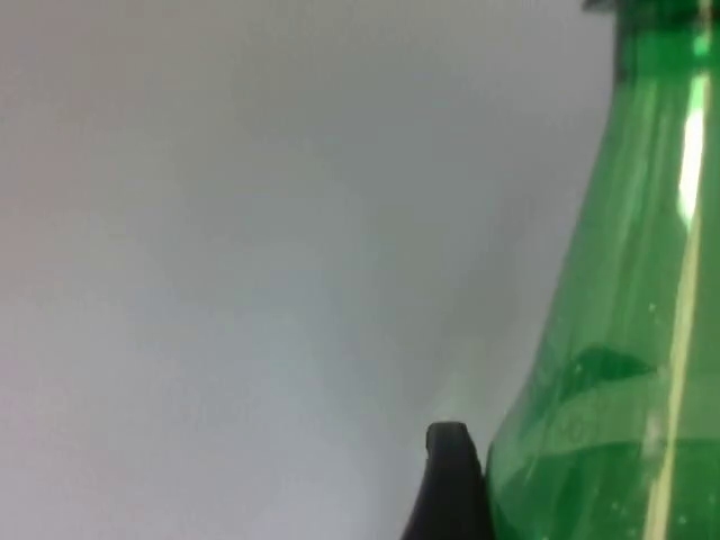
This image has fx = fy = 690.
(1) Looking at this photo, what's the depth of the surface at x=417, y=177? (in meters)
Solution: 0.189
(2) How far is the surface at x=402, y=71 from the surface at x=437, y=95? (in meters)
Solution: 0.011
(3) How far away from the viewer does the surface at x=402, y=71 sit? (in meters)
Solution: 0.183
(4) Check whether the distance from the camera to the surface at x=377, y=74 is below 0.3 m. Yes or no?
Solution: Yes.
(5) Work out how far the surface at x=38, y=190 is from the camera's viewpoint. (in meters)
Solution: 0.178
